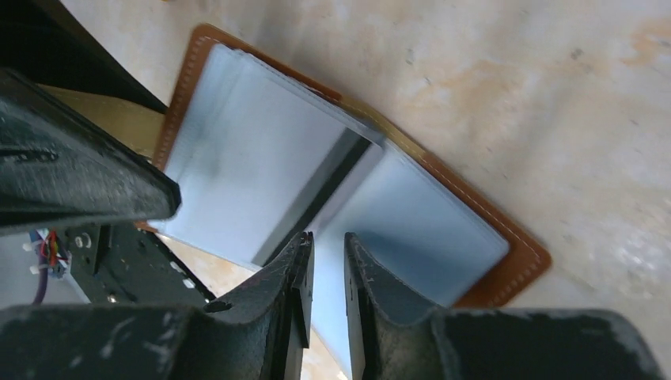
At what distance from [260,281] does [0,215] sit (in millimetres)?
86

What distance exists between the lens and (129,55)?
23.0 cm

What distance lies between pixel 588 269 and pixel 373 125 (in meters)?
0.09

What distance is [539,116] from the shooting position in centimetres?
11.3

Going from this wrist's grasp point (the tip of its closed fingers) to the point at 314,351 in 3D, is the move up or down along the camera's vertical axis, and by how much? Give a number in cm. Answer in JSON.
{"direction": "down", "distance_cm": 6.5}

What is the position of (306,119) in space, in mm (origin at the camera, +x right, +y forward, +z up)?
(-11, 128, 27)

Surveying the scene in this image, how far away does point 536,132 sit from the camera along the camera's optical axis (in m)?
0.11

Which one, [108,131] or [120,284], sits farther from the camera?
[120,284]

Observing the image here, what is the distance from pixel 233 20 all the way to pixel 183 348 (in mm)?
182

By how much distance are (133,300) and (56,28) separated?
0.711 ft

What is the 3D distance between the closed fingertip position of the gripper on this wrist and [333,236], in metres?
0.008

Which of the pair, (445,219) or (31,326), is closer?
(31,326)

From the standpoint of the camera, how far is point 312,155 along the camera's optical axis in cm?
13.6

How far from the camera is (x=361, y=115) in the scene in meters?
0.15

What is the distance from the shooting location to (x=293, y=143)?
0.435 ft

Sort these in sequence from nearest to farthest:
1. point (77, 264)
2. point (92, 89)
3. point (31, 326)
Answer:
point (31, 326), point (92, 89), point (77, 264)

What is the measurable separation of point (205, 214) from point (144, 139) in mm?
39

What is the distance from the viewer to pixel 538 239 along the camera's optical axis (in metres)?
0.12

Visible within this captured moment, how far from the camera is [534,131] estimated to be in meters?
0.11

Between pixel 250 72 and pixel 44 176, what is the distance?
0.07m

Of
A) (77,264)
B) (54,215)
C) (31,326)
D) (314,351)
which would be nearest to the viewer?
(31,326)

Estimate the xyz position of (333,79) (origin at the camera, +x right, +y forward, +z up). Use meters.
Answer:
(-0.001, 0.151, 0.050)

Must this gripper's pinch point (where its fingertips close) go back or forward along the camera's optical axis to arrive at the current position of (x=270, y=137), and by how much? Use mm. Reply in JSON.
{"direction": "back", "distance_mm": 18}

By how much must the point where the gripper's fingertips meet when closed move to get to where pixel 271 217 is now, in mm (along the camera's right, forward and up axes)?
(-24, 1, 10)

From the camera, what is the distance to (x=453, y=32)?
12.3 centimetres

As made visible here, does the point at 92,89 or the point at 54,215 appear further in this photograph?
the point at 92,89

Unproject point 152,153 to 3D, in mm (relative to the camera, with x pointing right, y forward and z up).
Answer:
(-77, 142, 16)
